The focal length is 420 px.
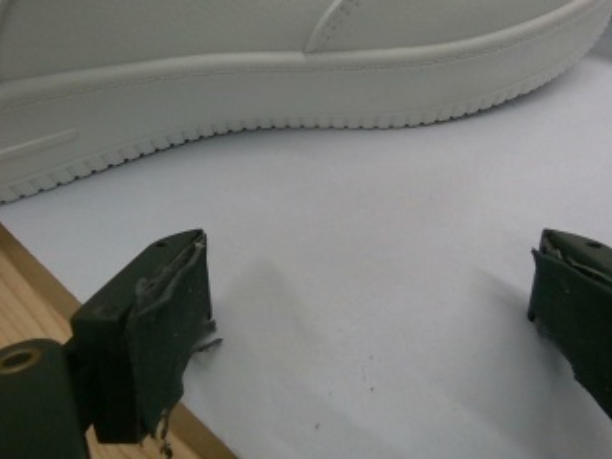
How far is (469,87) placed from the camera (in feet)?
0.440

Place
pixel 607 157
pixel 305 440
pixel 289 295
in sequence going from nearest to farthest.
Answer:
pixel 305 440 < pixel 289 295 < pixel 607 157

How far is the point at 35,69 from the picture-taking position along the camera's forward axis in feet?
0.353

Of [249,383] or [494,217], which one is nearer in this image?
[249,383]

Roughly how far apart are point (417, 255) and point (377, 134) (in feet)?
0.166

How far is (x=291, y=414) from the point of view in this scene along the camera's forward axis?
0.294 feet

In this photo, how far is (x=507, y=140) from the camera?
0.137 meters

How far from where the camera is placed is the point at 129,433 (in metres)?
0.063

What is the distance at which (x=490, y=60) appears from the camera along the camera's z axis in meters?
0.128

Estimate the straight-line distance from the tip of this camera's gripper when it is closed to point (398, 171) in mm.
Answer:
35

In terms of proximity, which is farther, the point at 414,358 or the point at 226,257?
the point at 226,257

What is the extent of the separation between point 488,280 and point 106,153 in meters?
0.119

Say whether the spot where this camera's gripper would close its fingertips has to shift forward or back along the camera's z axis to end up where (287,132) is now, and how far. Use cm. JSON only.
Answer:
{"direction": "forward", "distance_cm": 3.4}

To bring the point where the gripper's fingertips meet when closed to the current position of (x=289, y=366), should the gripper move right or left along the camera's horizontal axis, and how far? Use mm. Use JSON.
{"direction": "left", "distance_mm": 20}

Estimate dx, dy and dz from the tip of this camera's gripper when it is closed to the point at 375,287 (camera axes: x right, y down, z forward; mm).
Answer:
(2, 9, -5)

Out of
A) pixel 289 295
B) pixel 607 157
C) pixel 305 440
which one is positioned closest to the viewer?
pixel 305 440

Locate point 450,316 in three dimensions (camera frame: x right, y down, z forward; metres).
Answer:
(0.036, 0.022, 0.100)

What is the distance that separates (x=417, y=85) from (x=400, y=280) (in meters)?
0.064

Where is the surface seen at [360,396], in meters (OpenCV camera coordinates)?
(0.012, 0.037, 0.091)

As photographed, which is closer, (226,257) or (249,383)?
(249,383)

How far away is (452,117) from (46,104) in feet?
0.410

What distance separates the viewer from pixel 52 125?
11.9cm

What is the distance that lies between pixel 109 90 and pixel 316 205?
0.215ft

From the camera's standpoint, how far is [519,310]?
0.328 feet

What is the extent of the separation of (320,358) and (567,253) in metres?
0.057

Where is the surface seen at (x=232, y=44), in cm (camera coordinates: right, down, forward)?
(-2.0, -5.1, 11.6)

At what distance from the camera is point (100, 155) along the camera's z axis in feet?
0.434
